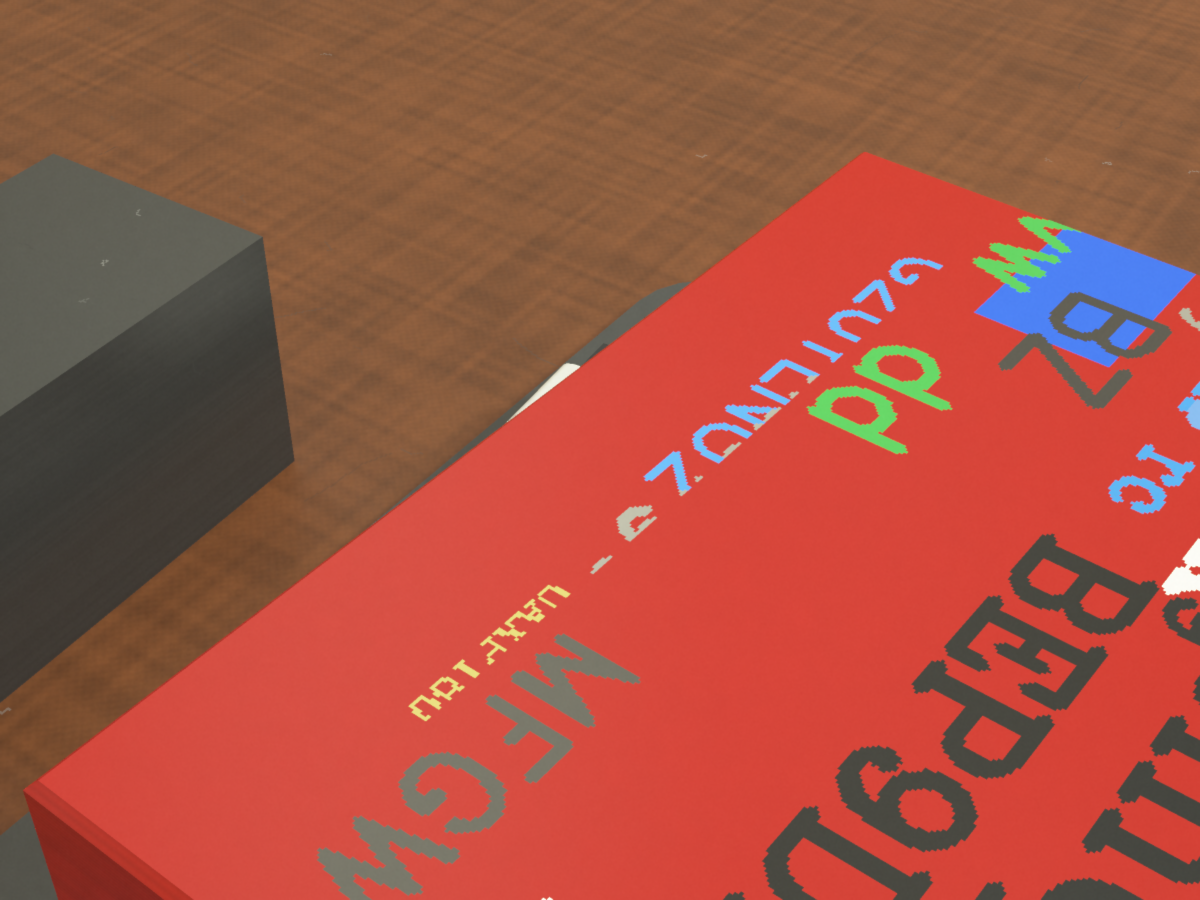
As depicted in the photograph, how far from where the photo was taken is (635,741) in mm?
115

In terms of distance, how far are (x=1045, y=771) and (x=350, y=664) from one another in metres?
0.047

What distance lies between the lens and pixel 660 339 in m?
0.149

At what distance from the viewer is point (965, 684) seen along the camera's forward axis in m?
0.119

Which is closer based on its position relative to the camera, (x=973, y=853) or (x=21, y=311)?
(x=973, y=853)

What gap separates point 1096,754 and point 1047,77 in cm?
28.3

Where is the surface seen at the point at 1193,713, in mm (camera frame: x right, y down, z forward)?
(39, 18, 117)

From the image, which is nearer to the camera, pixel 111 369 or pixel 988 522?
pixel 988 522

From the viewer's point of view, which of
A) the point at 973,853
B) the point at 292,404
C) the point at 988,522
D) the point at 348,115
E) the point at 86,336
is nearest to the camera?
the point at 973,853

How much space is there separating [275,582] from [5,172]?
0.133m

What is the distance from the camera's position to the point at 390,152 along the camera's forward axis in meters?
0.347

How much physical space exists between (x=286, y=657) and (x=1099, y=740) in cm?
5.5

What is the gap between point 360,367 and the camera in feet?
0.961

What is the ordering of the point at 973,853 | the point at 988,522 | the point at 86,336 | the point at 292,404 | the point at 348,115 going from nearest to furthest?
the point at 973,853
the point at 988,522
the point at 86,336
the point at 292,404
the point at 348,115

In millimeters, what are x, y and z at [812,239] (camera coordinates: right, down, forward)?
(19, -19, 161)

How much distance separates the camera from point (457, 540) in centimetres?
12.9

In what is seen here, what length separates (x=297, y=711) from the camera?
0.117m

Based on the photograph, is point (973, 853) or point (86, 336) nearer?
point (973, 853)

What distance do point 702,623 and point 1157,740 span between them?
0.102 ft

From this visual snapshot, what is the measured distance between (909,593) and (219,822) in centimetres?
5.0

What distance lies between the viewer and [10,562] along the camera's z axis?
22.7 centimetres

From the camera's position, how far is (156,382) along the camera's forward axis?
0.239 metres

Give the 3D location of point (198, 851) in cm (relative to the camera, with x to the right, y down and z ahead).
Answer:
(-2.5, 2.5, 10.8)
